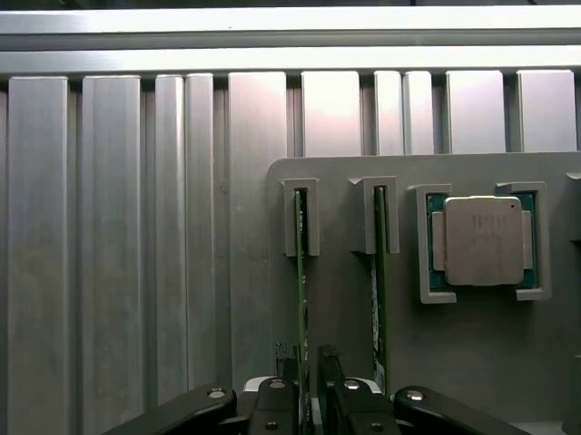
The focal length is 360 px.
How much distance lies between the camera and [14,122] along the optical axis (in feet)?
0.629

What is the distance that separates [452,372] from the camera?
18.3 cm

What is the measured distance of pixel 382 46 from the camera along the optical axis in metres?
0.198

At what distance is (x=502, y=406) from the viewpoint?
0.183 metres

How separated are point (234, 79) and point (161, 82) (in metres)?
0.040

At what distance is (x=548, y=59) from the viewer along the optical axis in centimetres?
19.7

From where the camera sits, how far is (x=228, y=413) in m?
0.087

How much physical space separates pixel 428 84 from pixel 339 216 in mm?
89

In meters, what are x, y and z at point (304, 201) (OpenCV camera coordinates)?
(0.007, -0.009, 0.164)

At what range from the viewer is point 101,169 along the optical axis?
0.631 ft

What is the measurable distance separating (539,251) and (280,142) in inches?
5.57

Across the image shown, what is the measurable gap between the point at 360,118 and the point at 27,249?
194 millimetres

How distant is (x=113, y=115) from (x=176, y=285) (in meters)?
0.099

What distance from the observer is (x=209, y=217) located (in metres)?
0.193

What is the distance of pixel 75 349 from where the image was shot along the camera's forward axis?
19.0 centimetres

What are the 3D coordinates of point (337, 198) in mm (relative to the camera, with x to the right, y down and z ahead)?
(25, -12, 186)

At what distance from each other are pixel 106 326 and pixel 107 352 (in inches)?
0.53

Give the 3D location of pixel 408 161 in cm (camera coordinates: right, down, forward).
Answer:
(6.3, -3.2, 18.8)
